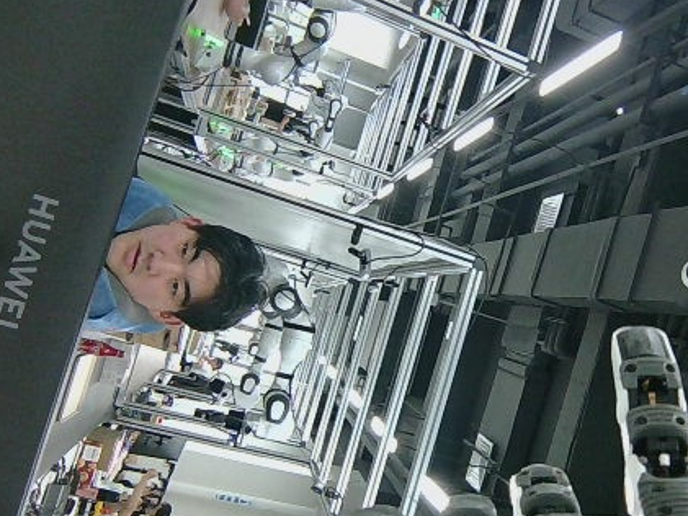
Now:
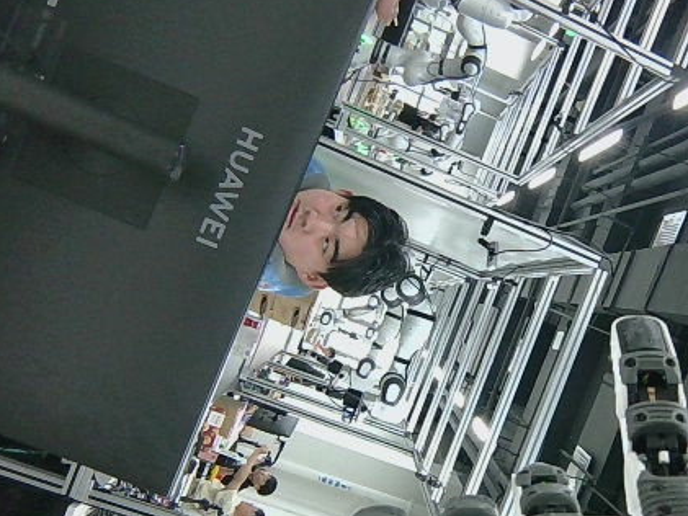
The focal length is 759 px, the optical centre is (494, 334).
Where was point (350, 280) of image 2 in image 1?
[205, 320]
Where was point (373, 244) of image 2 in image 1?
[226, 283]
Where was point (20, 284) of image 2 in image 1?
out of view
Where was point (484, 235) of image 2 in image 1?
[354, 245]
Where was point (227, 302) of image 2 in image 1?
[37, 386]
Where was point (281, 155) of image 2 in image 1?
[83, 221]
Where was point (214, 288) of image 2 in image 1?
[20, 372]
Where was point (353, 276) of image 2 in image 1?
[209, 317]
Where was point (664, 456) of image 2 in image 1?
on the gripper
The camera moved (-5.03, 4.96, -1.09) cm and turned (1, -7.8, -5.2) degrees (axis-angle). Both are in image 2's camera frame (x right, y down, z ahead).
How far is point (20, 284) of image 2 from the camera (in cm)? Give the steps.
Match in image 1: out of view, so can't triangulate
Depth by eye ~ 63.3 cm
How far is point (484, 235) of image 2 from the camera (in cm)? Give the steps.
Match in image 1: (354, 245)
Lens distortion: small
Corrected for the turn = (354, 245) rotated by (-1, 7.8, 5.2) degrees = (467, 252)
Parallax in x = 467 - 484 = -17 px
Pixels from centre = 467 - 494 = -27 px
Depth = (focal length * move right - pixels from centre * move ahead) / parallax = (759 * (-5.03) - (-27) * (-1.09)) / (-17) = (-3817.77 - 29.43) / (-17) = -3847.2 / (-17) = 226.3 cm
